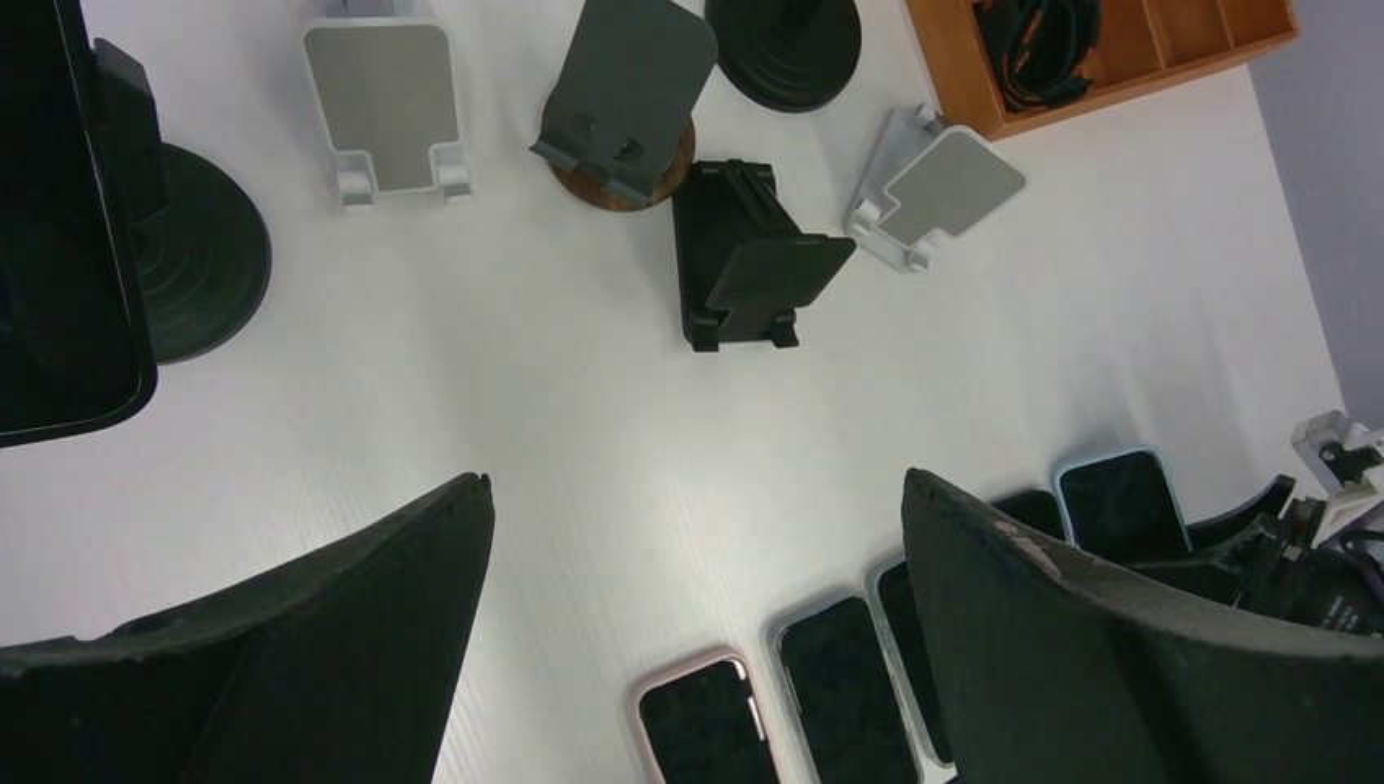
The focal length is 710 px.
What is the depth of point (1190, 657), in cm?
6.0
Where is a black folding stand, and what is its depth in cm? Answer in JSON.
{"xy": [756, 268], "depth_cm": 37.5}
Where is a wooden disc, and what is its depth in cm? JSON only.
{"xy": [578, 183], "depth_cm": 41.8}
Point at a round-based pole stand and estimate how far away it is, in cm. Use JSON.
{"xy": [204, 240], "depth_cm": 34.7}
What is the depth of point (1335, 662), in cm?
4.6
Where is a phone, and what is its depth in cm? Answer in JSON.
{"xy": [704, 739], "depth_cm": 42.3}
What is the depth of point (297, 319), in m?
0.371
